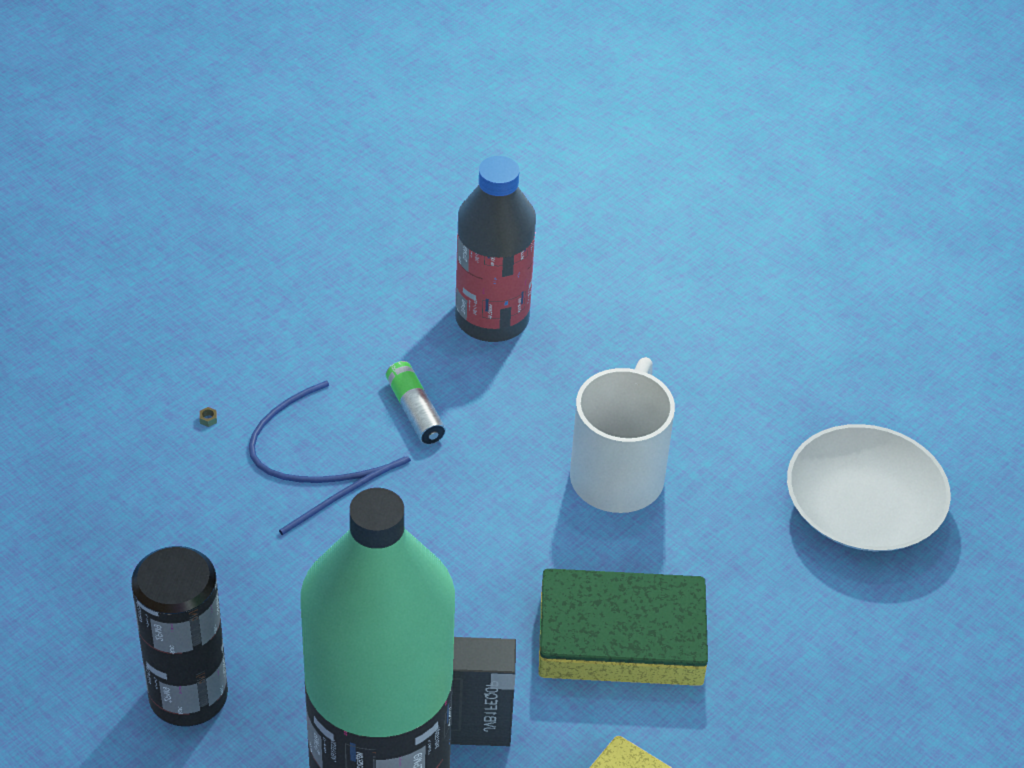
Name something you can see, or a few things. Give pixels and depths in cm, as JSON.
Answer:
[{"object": "bowl", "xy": [868, 487], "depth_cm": 159.5}, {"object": "bottle", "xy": [378, 645], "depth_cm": 119.4}]

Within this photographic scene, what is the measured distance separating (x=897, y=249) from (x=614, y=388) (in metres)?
0.334

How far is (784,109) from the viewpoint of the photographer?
188.9cm

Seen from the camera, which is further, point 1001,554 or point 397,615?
point 1001,554

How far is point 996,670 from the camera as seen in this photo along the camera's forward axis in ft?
4.899

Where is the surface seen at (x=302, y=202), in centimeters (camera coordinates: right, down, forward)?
(-17.3, -15.0, 178.5)

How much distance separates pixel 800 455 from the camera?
1.586 metres

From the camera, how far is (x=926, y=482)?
5.202 ft

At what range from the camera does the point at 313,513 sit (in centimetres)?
155.9

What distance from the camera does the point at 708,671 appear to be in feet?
4.866

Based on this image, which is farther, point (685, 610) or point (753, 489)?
point (753, 489)

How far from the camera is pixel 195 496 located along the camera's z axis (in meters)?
1.570

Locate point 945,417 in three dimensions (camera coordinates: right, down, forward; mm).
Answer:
(332, 26, 1651)

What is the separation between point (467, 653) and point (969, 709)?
35.5 centimetres

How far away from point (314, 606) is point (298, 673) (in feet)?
0.898

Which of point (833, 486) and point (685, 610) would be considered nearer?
point (685, 610)

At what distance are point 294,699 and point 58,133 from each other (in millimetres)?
616

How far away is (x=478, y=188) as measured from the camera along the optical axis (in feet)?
5.270
